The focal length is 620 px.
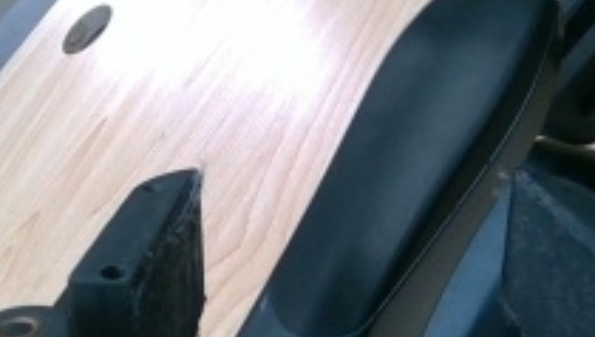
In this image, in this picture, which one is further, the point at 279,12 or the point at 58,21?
the point at 58,21

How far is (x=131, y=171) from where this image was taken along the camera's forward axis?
0.341 m

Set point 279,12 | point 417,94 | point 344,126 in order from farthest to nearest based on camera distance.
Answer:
point 279,12 > point 344,126 > point 417,94

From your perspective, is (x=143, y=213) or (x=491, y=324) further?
(x=491, y=324)

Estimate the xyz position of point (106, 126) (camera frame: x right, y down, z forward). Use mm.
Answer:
(-118, -26, 379)

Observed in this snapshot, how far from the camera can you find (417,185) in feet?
0.404

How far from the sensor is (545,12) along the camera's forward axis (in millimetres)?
114

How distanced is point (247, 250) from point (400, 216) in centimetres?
15.5

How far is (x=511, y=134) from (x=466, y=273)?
0.096 meters

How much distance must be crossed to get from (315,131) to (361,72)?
0.037 meters

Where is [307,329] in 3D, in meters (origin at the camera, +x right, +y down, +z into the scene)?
(0.002, 0.031, 0.119)

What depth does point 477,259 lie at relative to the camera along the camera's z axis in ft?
0.652

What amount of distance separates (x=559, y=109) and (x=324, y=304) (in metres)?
0.093

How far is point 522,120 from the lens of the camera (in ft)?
0.371

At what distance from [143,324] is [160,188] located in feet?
0.091

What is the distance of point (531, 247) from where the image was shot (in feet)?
0.306

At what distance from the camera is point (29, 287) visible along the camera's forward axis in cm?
33.0

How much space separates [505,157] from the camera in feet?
0.366

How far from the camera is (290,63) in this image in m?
0.323

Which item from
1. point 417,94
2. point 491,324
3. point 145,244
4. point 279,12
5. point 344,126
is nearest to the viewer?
point 145,244

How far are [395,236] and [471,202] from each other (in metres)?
0.018

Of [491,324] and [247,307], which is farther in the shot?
[247,307]

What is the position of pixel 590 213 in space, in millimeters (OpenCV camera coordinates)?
(40, 6, 85)
